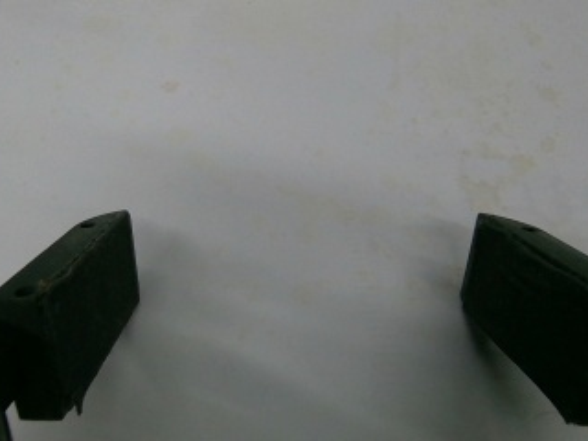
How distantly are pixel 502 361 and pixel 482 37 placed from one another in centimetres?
12.1

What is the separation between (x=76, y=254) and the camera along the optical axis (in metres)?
0.069

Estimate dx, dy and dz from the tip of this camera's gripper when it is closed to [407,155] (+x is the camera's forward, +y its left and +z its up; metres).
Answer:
(0.015, -0.034, 0.027)

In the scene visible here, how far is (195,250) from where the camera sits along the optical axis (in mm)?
108

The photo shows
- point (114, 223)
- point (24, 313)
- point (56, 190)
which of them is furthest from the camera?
point (56, 190)

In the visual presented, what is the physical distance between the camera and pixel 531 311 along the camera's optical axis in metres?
0.076

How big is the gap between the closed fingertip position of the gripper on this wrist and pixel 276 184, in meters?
0.019

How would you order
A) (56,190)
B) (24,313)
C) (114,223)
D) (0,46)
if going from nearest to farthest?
(24,313) → (114,223) → (56,190) → (0,46)

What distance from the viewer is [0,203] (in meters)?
0.109

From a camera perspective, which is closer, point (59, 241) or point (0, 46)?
point (59, 241)

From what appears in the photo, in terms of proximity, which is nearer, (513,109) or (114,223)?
(114,223)

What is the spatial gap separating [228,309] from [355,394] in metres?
0.037

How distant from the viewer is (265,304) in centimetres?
10.3

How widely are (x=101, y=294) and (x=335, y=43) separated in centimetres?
12.0

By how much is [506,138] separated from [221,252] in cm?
9.9

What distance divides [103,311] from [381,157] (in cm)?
9.0

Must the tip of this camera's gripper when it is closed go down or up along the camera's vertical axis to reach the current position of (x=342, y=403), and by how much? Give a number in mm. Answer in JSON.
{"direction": "down", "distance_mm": 37}

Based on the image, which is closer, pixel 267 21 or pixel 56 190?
pixel 56 190

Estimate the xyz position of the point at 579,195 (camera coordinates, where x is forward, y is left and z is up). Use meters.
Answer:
(0.127, -0.087, 0.008)

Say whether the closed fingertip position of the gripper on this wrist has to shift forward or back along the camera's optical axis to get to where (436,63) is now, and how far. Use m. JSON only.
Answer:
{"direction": "forward", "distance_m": 0.034}

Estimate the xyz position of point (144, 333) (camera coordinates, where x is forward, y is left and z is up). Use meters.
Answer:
(0.097, 0.037, -0.028)

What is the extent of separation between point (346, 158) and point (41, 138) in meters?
0.096

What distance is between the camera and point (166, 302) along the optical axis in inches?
3.96

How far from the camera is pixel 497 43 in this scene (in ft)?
0.505

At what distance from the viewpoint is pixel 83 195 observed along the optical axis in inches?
4.41

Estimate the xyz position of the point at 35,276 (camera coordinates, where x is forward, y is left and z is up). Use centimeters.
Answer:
(6.2, 4.2, -0.9)

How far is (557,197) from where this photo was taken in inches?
4.98
